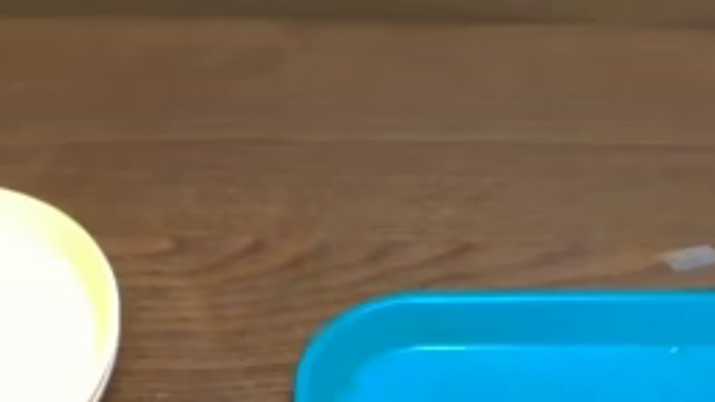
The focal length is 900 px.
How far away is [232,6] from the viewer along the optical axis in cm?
62.0

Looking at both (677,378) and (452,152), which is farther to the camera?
(452,152)

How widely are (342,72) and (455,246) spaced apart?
0.588ft

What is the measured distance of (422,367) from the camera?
33.8cm

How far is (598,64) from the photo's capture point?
56.1 cm

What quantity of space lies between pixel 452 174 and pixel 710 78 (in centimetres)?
20.2

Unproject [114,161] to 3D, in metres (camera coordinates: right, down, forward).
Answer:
(-0.125, -0.021, 0.456)

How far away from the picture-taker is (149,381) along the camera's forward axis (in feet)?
1.09

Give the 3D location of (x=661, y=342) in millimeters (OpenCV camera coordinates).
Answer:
(117, 54, 351)

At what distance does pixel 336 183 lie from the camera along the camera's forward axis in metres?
0.44

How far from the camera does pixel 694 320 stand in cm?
35.2

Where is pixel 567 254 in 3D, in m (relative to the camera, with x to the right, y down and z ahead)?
(0.093, 0.023, 0.400)

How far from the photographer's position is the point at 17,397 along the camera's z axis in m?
0.32

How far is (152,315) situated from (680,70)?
366 millimetres

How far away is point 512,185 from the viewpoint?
1.463 feet

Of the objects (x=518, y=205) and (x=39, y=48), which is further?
(x=39, y=48)

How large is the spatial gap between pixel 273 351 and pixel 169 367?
4.0 centimetres

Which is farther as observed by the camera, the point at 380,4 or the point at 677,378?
the point at 380,4

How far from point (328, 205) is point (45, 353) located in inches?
5.91

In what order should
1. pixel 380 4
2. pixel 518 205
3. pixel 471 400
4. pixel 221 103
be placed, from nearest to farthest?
pixel 471 400, pixel 518 205, pixel 221 103, pixel 380 4

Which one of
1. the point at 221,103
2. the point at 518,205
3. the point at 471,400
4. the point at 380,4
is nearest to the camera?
the point at 471,400

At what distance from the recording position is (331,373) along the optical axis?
0.33 metres

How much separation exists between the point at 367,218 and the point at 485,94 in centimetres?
14.4
